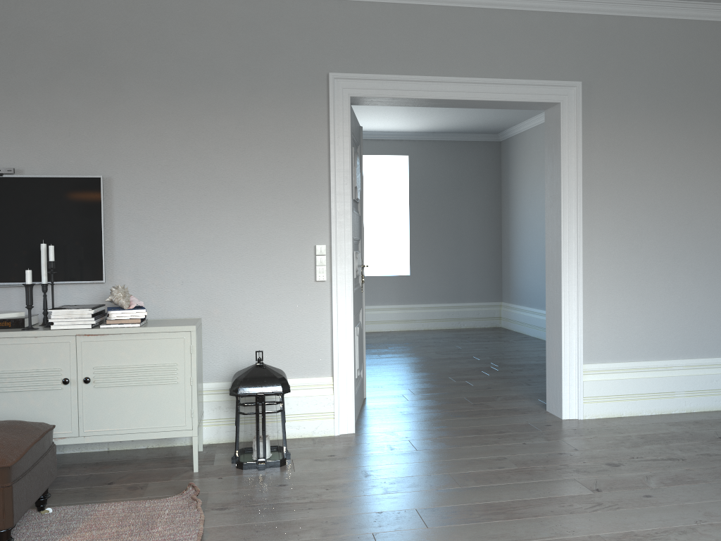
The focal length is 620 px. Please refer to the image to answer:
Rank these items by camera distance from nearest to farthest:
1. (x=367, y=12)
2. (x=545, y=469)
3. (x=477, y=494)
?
(x=477, y=494) < (x=545, y=469) < (x=367, y=12)

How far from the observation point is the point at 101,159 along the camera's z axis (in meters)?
3.58

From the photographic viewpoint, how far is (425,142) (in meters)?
8.71

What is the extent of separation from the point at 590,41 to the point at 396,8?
131 centimetres

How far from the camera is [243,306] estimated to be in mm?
3740

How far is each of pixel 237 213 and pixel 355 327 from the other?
1.11m

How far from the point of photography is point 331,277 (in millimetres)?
3798

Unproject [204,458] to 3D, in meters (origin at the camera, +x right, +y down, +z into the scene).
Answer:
(-0.85, 1.05, 3.42)

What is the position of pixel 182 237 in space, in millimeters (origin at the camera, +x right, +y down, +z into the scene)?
(-1049, -173, 3669)

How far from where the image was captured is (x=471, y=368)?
590 cm

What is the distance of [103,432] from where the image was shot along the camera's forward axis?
3.12 metres

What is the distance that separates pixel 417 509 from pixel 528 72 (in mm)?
2777

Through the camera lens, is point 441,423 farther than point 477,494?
Yes

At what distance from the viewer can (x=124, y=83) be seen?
359cm

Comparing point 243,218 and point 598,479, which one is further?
point 243,218

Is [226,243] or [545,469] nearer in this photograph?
[545,469]

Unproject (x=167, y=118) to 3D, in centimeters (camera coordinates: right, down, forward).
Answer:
(-112, -86, 364)

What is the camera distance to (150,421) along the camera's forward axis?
3.16m

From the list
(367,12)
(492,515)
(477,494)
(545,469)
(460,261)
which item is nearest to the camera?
(492,515)

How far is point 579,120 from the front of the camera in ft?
13.3

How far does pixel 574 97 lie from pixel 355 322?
81.2 inches

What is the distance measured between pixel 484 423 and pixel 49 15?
356cm

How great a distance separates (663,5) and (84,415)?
4.29 m
